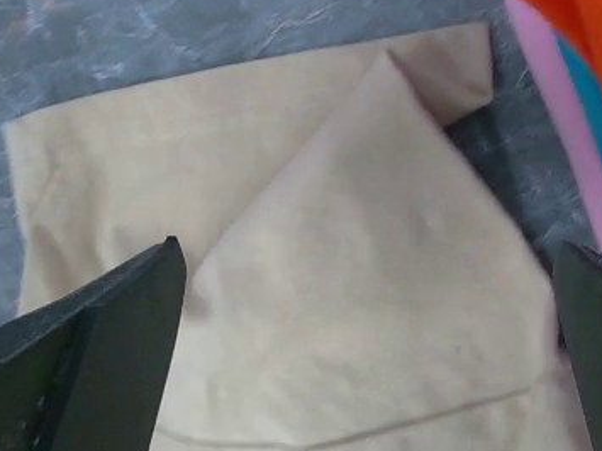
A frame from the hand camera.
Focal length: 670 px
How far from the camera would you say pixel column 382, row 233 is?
23 centimetres.
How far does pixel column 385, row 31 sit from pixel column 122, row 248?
13 centimetres.
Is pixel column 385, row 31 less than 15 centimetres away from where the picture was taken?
No.
